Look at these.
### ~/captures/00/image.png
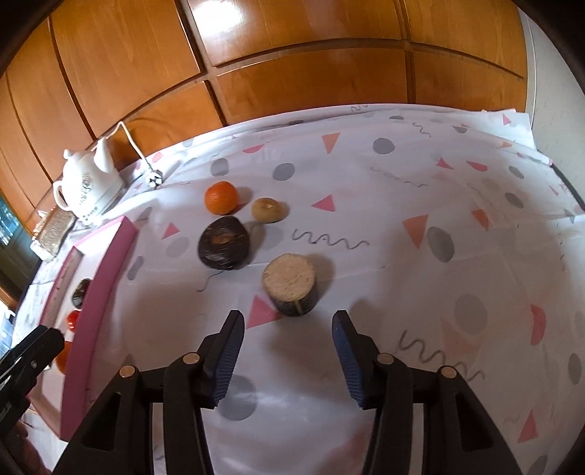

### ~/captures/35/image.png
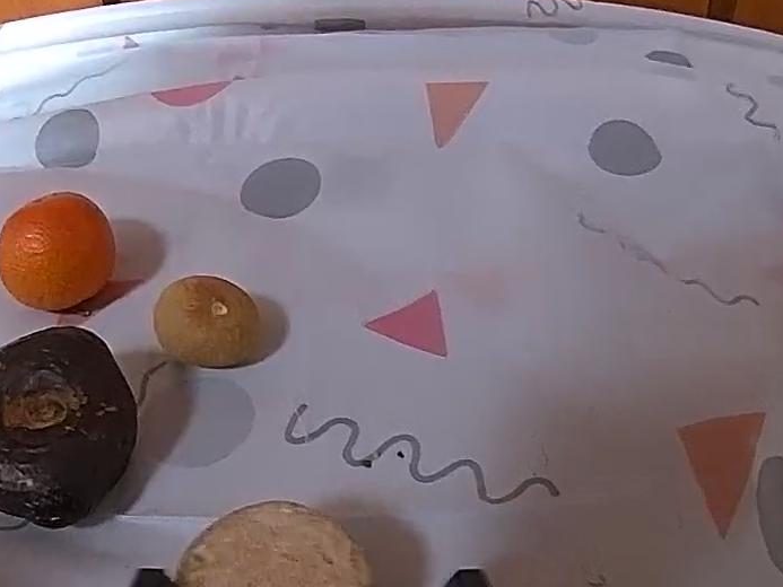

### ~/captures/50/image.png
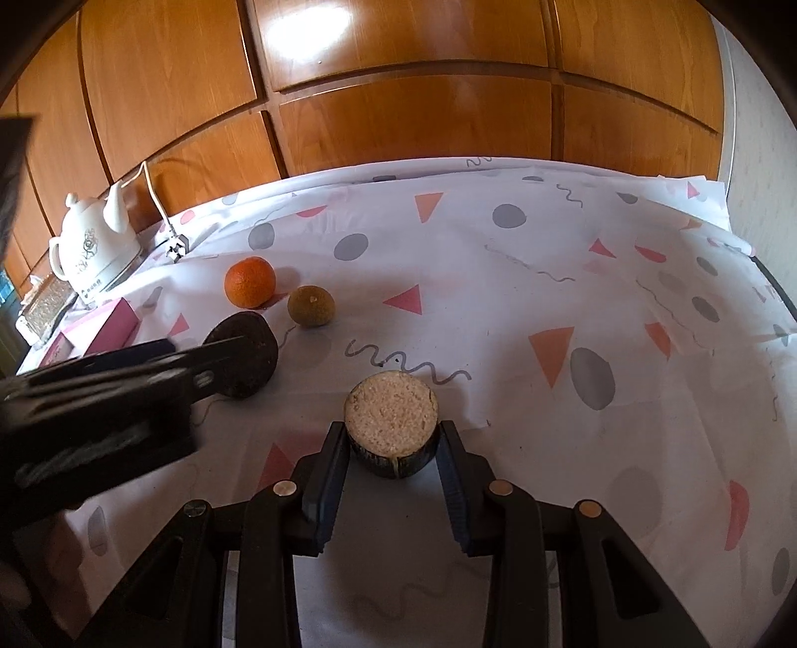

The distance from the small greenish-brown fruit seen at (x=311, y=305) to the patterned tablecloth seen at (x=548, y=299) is 14.5 cm.
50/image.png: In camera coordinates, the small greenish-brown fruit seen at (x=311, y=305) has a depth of 17.6 cm.
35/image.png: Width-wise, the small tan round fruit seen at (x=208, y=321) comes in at 3.1 cm.
